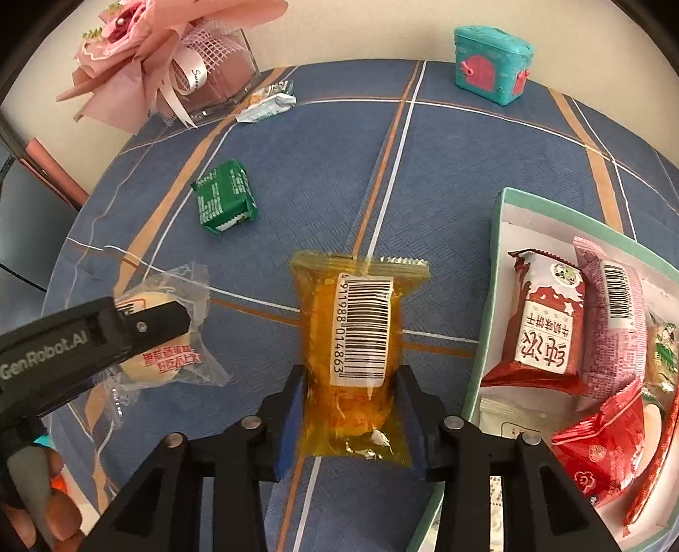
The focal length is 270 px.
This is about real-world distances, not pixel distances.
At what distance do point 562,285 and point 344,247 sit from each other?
0.13 meters

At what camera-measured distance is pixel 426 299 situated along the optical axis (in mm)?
147

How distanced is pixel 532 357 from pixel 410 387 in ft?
0.21

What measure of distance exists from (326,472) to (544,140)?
0.33 m

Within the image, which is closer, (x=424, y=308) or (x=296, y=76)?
(x=424, y=308)

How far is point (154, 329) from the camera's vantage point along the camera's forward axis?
101mm

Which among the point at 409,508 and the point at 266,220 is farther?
the point at 266,220

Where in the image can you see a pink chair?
(51, 169)

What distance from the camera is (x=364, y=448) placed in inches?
3.85

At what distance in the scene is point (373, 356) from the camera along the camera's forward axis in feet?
0.34

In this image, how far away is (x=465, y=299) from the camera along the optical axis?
0.465 feet

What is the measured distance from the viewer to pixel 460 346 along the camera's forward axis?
0.13 meters

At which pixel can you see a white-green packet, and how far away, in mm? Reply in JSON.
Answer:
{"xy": [268, 104], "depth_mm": 248}

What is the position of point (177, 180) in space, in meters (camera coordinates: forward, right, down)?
(0.257, -0.188, -0.116)

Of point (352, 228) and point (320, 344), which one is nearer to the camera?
point (320, 344)

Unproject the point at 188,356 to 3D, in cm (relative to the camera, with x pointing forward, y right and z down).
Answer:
(12.3, -8.1, 4.1)

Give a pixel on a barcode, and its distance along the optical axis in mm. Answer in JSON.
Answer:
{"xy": [355, 343], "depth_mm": 105}

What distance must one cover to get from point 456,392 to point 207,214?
0.20 m

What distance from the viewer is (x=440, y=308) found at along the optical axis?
14.3cm

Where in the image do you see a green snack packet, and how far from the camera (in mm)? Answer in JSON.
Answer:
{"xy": [225, 198], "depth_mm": 182}

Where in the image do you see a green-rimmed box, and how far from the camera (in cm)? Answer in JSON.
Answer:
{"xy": [494, 278], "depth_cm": 11.5}

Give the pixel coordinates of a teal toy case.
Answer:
(492, 65)

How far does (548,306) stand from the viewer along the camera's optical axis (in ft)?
0.34
